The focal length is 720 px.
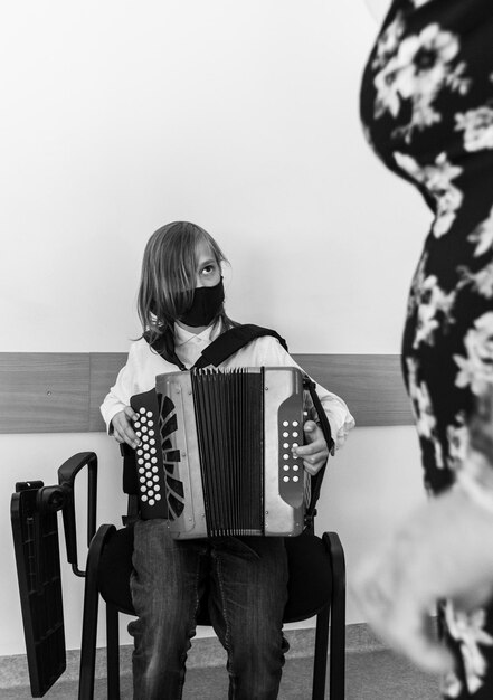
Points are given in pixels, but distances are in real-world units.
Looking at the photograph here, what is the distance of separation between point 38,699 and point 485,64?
1.98 metres

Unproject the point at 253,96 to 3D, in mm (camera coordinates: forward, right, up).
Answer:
(2156, 20, 756)

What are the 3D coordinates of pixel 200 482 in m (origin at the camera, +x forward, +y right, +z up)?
(1.52, -0.10, -0.28)

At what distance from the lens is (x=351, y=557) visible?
2271 mm

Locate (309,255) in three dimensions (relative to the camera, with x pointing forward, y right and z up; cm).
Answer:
(223, 19, 29)

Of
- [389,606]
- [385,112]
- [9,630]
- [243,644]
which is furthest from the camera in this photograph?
[9,630]

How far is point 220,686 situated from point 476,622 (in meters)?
1.74

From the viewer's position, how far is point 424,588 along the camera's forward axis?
1.38 ft

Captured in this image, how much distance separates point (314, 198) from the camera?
7.30ft

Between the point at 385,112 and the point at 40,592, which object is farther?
the point at 40,592

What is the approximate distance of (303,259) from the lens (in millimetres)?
2225

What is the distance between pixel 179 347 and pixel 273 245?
52 cm

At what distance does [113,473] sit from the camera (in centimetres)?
205

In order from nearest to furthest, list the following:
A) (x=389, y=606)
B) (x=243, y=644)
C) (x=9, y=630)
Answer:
(x=389, y=606) → (x=243, y=644) → (x=9, y=630)

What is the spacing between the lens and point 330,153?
224cm

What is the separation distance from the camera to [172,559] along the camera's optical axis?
153 cm

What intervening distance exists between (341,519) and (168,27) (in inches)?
61.1

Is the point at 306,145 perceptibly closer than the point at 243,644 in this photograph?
No

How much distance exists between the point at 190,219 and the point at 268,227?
241 millimetres

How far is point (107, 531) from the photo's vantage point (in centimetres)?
167

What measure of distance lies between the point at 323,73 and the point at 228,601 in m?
1.58

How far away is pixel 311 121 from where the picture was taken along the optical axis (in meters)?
2.21

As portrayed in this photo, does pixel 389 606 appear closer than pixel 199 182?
Yes
